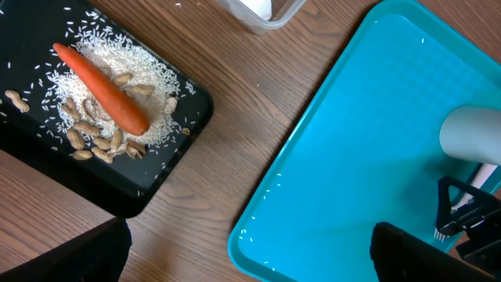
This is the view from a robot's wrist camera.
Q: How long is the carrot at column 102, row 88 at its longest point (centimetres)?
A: It measures roughly 13.1 centimetres.
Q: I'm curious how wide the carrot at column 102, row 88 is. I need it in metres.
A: Somewhere near 0.025 metres.
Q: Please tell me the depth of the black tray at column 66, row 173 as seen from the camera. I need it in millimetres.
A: Roughly 304 millimetres from the viewpoint.
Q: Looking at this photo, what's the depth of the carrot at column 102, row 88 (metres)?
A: 0.277 metres.
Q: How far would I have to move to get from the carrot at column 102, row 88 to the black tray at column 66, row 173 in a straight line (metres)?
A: It comes to 0.117 metres.
